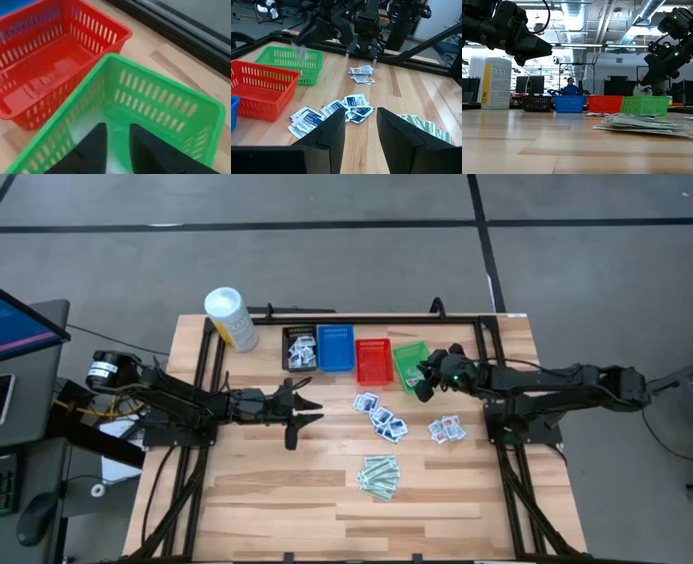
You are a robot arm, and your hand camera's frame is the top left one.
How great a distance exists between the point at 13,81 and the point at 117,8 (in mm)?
201

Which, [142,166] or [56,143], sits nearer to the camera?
[142,166]

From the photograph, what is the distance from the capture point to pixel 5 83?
232 millimetres

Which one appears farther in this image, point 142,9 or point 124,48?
point 142,9

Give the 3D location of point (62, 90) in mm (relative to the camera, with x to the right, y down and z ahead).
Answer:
(-48, 3, 186)

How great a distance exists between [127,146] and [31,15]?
181mm

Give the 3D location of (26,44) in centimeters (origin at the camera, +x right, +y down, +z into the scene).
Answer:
(-10.9, -5.2, 25.0)

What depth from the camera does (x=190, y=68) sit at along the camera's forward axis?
0.921ft

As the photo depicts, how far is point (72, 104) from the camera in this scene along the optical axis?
16.8cm

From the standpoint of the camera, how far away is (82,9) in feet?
0.825

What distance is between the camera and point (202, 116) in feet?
0.615

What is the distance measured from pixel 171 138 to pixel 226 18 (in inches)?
81.84

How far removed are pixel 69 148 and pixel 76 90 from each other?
0.057 metres

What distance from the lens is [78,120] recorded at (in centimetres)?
18.7

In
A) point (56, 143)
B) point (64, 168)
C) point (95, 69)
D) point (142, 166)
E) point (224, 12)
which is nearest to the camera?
point (64, 168)

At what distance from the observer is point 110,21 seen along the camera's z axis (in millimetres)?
233

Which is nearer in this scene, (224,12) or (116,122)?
(116,122)

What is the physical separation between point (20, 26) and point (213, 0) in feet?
7.545

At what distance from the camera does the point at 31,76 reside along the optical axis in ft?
0.795

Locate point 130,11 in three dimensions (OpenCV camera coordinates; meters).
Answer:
(0.022, -0.115, 0.331)

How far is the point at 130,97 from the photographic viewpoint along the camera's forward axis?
21.7 cm

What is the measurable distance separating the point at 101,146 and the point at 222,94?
0.226 meters

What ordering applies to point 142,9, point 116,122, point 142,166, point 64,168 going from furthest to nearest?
point 142,9 > point 116,122 > point 142,166 > point 64,168
